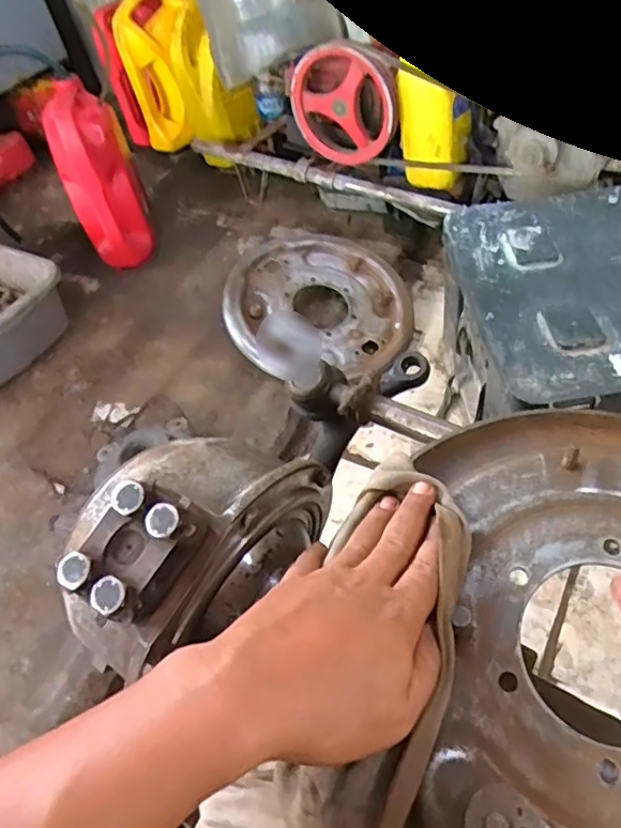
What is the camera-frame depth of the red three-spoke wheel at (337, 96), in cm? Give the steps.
Edge pixels: (343, 40), (343, 166)
Actual span across the line of sight ≈ 20.6 cm
Span in the image = 166 - 40 = 126 px
Focal length ≈ 610 px
Depth = focal length * actual span / span in the image = 610 * 20.6 / 126 = 99.7 cm
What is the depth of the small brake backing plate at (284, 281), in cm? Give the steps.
Edge pixels: (221, 305), (413, 305)
Actual span across the line of sight ≈ 31.6 cm
Span in the image = 413 - 221 = 192 px
Depth = focal length * actual span / span in the image = 610 * 31.6 / 192 = 100.4 cm
